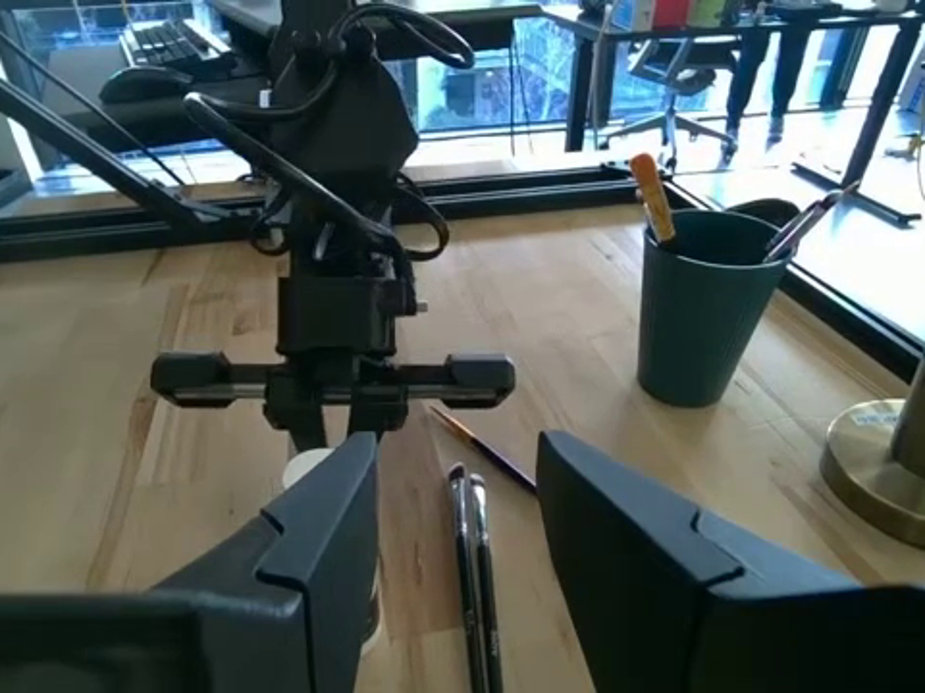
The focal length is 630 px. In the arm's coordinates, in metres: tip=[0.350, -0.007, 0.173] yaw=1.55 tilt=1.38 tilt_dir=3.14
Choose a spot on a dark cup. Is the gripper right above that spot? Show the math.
Dark cup: at (708, 278)
Where the gripper would land: below the picture
Error right in the picture ≈ 0.145 m
Error up in the picture ≈ 0.225 m
Picture right, in the arm's axes = (cos(yaw), sin(yaw)) = (cos(1.55), sin(1.55)) = (0.021, 1.000)
Picture up, in the arm's axes = (-sin(yaw), cos(yaw)) = (-1.000, 0.021)
Move = error right * picture right + error up * picture up = 0.145 * (0.021, 1.000) + 0.225 * (-1.000, 0.021) = (-0.222, 0.150) m
Goal = tip + move = (0.350, -0.007) + (-0.222, 0.150) = (0.128, 0.143) m
Distance to move = sqrt((-0.222)^2 + 0.150^2) = 0.268 m
Lined up (within 0.02 m)? 0.268 >= 0.02, so no
